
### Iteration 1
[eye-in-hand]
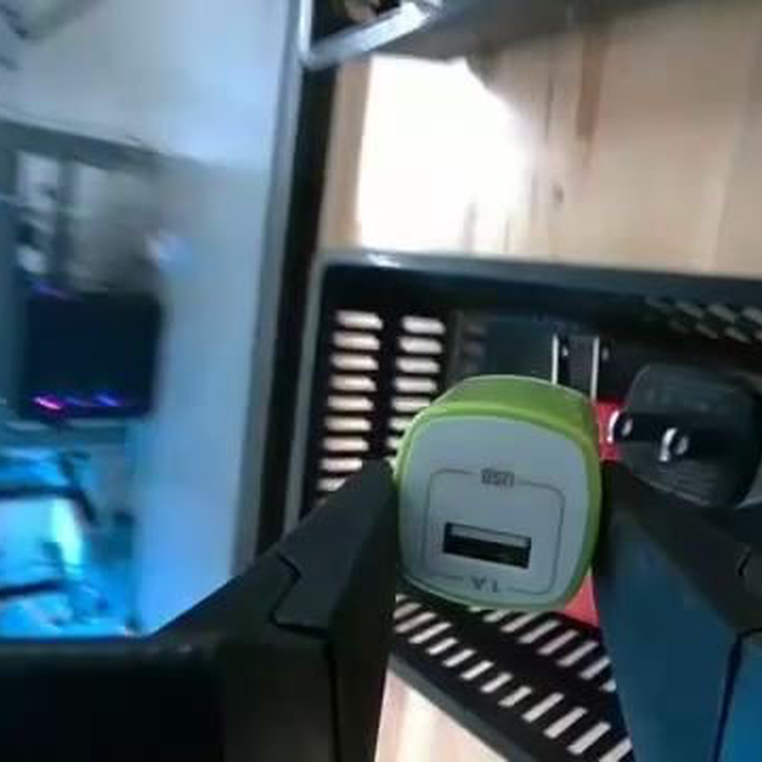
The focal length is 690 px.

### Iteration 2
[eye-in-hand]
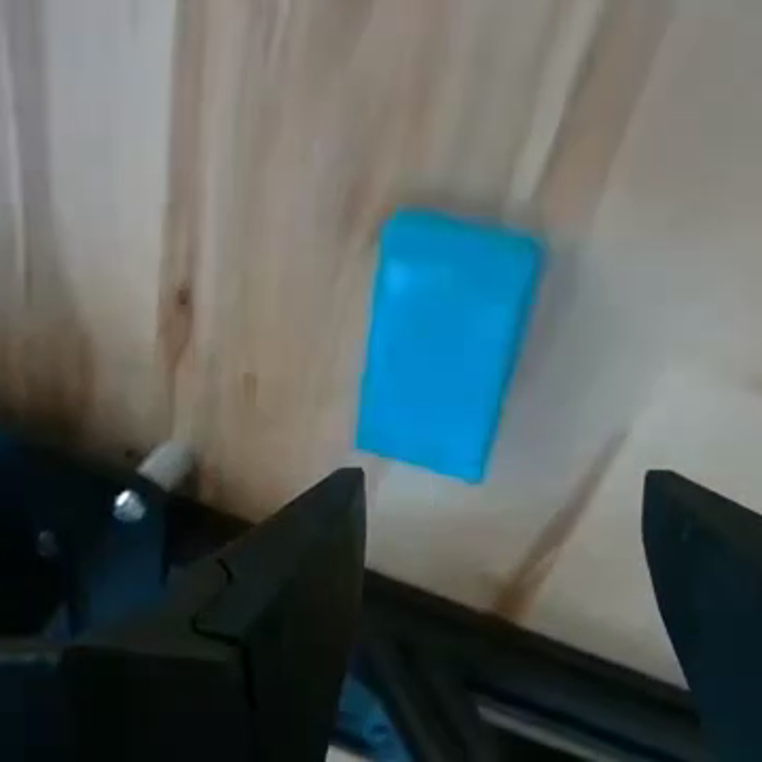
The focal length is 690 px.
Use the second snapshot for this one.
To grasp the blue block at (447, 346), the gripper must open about 0.037 meters.
